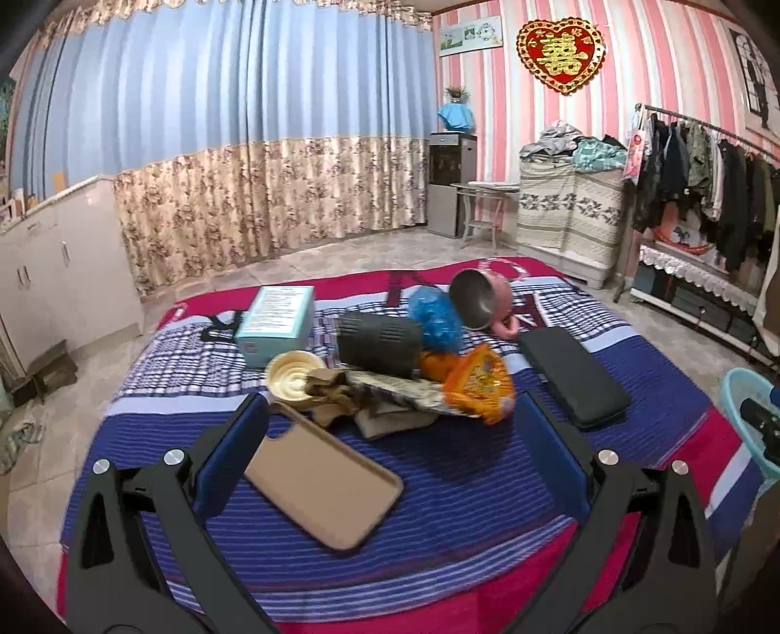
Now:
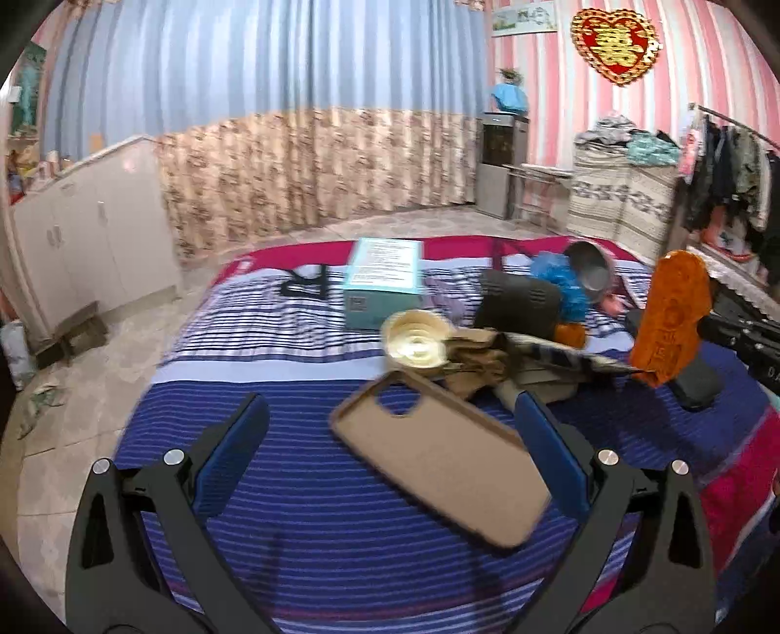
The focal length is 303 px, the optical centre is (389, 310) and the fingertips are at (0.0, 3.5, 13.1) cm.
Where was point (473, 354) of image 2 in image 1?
[328, 390]
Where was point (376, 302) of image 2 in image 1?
[263, 346]
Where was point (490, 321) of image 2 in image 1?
[347, 358]
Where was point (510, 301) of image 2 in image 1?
[363, 341]
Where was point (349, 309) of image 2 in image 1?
[246, 352]
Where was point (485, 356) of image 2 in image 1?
[336, 391]
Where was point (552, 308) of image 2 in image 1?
[410, 345]
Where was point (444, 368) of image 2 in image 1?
[313, 401]
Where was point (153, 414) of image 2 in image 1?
[107, 440]
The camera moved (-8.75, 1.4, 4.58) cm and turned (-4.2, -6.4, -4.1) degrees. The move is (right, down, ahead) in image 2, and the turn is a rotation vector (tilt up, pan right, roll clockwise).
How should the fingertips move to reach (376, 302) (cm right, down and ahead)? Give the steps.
Same point in image 1: (263, 346)
Lens distortion: too large to triangulate
Depth by eye ≈ 26.7 cm
Right of the camera = (x - centre x) * depth / focal length = (376 - 389) * 26.7 / 303 = -1.1 cm
Down from the camera = (y - centre y) * depth / focal length = (302 - 310) * 26.7 / 303 = -0.7 cm
Offset = (right, down, depth) - fingertips = (-1.1, -0.7, 26.7) - (0.0, 3.5, 13.1) = (-1.1, -4.2, 13.6) cm
Between the fingers? no
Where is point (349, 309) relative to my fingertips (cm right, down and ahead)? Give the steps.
Same point in image 1: (246, 352)
Lens distortion: too large to triangulate
Depth by eye ≈ 27.4 cm
Right of the camera = (x - centre x) * depth / focal length = (349 - 389) * 27.4 / 303 = -3.6 cm
Down from the camera = (y - centre y) * depth / focal length = (309 - 310) * 27.4 / 303 = -0.1 cm
Offset = (right, down, depth) - fingertips = (-3.6, -0.1, 27.4) - (0.0, 3.5, 13.1) = (-3.6, -3.6, 14.3) cm
Between the fingers? no
